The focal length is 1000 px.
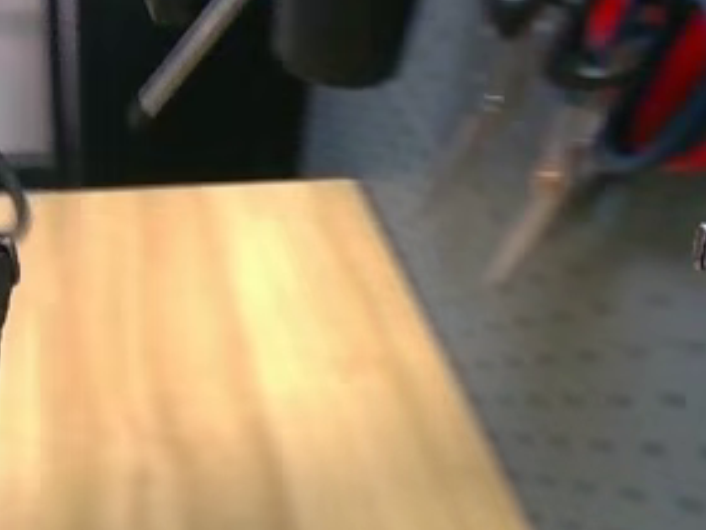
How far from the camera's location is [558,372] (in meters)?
0.43

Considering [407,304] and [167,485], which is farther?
[407,304]

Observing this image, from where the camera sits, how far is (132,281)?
0.57 meters

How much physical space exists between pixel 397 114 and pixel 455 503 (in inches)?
9.49

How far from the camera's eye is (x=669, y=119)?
0.30m

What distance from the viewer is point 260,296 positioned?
0.57 m

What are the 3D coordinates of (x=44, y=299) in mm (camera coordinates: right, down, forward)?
(-173, 19, 546)

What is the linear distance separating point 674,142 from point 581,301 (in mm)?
121

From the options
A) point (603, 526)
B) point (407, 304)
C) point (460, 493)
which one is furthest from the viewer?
point (407, 304)

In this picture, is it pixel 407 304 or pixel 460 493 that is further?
pixel 407 304

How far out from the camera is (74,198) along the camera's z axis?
2.066 ft

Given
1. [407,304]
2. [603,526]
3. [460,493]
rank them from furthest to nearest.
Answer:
[407,304], [460,493], [603,526]

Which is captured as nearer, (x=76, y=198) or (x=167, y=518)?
(x=167, y=518)

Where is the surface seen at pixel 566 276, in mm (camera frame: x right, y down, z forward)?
(86, 4, 413)

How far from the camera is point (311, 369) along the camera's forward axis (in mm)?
528

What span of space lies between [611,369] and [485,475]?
0.12 meters

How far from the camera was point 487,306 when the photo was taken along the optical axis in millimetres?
494

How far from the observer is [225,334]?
0.54 m

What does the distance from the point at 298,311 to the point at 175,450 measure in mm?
123

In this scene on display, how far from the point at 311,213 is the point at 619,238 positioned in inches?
11.95

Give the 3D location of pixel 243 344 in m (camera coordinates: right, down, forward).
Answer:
(-0.060, 0.042, 0.538)

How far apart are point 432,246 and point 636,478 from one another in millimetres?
211

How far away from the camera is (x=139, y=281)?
0.57 metres
